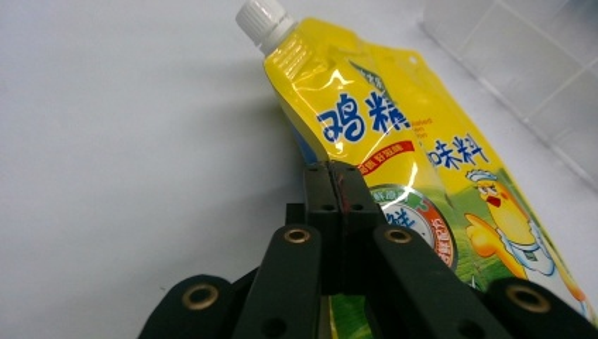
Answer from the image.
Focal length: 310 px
the spot at pixel 542,153 depth (m): 0.217
sensor-to-spot at pixel 339,271 distance (m): 0.081
the spot at pixel 288,122 z distance from camera (m): 0.169
depth reading for the spot at pixel 95,307 (m): 0.100
the spot at pixel 167,267 depth estimate (m): 0.113
